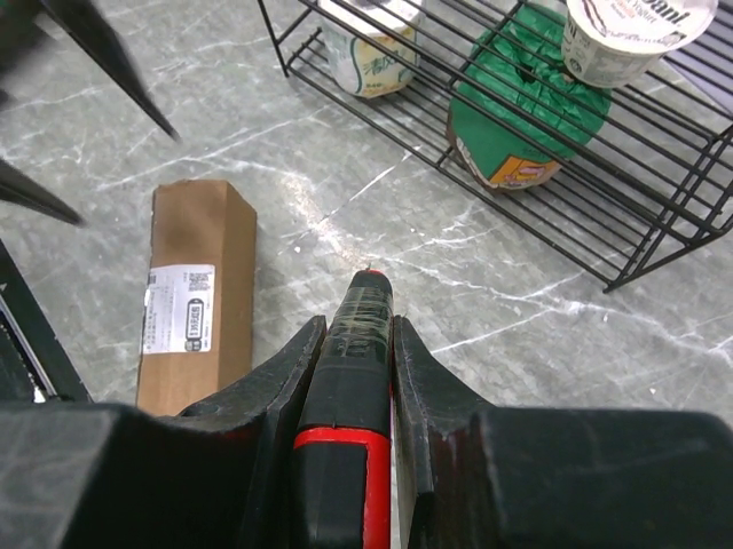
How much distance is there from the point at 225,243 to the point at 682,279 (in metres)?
0.44

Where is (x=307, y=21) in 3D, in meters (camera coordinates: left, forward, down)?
(0.082, 0.543, -0.305)

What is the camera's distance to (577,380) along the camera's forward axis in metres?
0.42

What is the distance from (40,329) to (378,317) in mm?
492

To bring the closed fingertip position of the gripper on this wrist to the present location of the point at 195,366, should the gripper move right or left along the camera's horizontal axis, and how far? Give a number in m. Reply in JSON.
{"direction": "left", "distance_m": 0.143}

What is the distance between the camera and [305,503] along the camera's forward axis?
0.243ft

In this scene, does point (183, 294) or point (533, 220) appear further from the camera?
point (533, 220)

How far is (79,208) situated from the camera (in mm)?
502

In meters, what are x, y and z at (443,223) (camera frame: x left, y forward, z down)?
(-0.071, 0.468, -0.050)

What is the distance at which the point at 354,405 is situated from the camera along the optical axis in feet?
0.30

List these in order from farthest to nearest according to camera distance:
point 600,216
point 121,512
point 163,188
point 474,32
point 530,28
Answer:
point 474,32 → point 600,216 → point 163,188 → point 530,28 → point 121,512

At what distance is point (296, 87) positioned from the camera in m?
0.52

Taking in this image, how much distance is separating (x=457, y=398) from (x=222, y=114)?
52.0 cm

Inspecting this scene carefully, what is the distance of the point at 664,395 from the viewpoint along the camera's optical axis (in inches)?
16.24

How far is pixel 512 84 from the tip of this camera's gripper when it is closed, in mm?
282

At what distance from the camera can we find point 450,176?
470mm

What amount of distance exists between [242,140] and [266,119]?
36 millimetres

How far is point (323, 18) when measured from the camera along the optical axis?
0.42m

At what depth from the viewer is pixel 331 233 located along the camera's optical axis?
47.3cm

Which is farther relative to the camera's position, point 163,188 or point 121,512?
point 163,188

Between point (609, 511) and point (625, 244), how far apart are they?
48.4 centimetres

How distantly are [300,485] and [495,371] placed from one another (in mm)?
378

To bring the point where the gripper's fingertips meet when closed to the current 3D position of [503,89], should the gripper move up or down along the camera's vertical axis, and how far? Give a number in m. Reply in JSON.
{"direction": "up", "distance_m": 0.164}

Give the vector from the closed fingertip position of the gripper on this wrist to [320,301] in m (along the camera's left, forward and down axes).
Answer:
(0.050, 0.307, 0.011)

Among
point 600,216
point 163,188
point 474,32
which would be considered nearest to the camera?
point 163,188

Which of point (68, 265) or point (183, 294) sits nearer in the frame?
point (183, 294)

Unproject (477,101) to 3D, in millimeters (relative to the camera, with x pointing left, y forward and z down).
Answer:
(-83, 366, -139)
